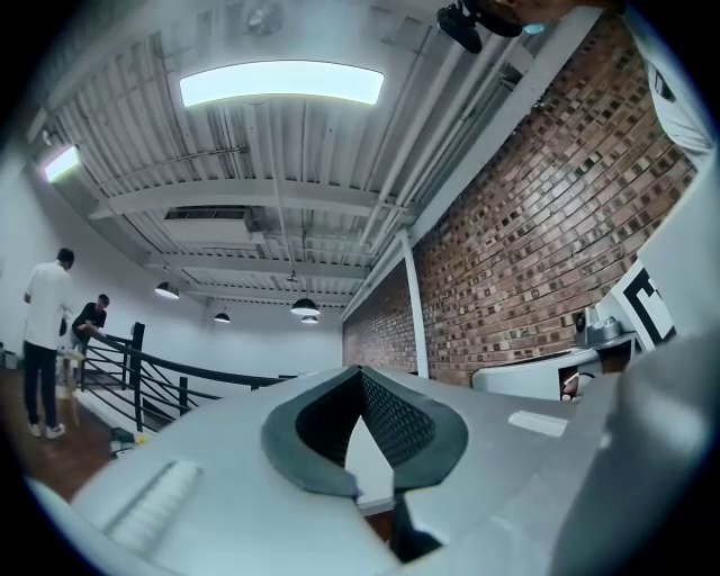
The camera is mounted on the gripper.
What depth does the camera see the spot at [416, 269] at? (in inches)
Roughly 75.8 inches.
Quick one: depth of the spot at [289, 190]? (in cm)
That's 165.0 centimeters.
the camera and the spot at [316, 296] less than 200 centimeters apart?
no
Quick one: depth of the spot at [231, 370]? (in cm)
423.7 centimeters.
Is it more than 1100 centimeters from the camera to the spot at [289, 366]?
no
